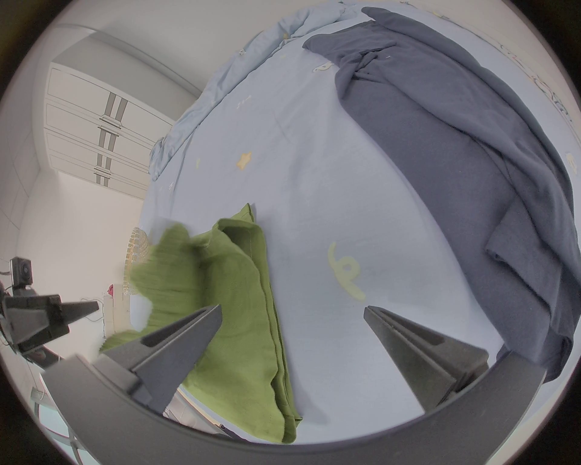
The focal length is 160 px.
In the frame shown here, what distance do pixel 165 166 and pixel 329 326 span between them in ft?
3.40

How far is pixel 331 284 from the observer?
0.13 m

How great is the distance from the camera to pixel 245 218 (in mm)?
191

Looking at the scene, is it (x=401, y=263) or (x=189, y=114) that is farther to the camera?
(x=189, y=114)

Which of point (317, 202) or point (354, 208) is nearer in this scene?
point (354, 208)

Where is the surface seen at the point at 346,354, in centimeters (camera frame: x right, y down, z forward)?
(4.6, 9.9, 10.3)

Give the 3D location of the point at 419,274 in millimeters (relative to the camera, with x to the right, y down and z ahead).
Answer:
(94, 29, 91)

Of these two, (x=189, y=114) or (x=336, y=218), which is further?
(x=189, y=114)

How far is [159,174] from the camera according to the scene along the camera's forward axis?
0.74 metres

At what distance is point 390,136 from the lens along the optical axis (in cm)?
11.7

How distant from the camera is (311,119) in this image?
181 mm

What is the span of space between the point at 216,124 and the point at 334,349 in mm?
559

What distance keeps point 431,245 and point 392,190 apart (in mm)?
53

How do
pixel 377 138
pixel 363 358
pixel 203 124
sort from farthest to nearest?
pixel 203 124
pixel 377 138
pixel 363 358

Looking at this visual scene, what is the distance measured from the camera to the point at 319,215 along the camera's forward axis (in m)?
0.14

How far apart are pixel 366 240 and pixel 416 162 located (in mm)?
79

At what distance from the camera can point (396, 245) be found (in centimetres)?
10.5

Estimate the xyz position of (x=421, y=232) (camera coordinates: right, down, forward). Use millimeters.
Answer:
(98, 0, 96)

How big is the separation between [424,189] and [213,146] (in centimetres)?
42.4

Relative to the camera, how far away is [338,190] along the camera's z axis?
0.14m

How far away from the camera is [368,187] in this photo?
12.6 centimetres

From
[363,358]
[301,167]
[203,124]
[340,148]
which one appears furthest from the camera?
[203,124]

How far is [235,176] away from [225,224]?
0.12 m
